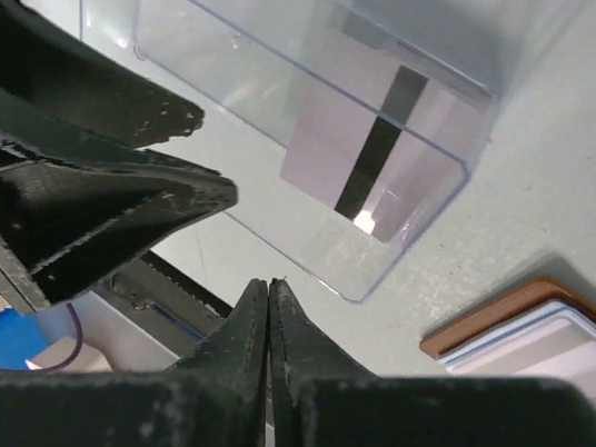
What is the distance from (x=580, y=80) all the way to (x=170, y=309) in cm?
38.0

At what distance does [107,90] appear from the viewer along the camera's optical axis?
0.18 m

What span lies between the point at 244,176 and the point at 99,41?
0.13 metres

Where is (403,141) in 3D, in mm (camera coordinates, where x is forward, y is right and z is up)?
(215, 46, 36)

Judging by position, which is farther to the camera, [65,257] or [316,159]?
[316,159]

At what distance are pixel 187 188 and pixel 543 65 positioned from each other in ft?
0.47

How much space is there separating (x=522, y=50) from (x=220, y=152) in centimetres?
17.8

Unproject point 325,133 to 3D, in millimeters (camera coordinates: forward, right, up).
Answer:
(234, 13, 43)

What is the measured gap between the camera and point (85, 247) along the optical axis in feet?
0.54

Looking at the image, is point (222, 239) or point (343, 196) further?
point (222, 239)

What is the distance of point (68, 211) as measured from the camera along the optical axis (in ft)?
0.48

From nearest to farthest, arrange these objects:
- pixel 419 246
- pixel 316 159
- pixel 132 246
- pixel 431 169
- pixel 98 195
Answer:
pixel 98 195
pixel 132 246
pixel 431 169
pixel 316 159
pixel 419 246

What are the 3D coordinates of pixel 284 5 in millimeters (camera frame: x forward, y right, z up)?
(226, -7, 103)

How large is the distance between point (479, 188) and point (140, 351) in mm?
454

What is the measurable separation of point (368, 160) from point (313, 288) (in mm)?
132

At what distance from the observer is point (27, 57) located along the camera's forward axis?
0.16 m

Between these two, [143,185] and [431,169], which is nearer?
[143,185]

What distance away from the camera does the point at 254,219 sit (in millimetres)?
324

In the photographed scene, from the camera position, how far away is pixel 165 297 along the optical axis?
17.57 inches

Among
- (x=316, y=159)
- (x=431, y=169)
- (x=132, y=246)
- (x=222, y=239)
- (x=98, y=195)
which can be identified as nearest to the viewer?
(x=98, y=195)

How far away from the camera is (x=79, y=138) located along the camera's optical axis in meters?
0.13

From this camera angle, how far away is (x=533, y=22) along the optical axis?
184mm

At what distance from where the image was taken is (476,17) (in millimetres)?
191
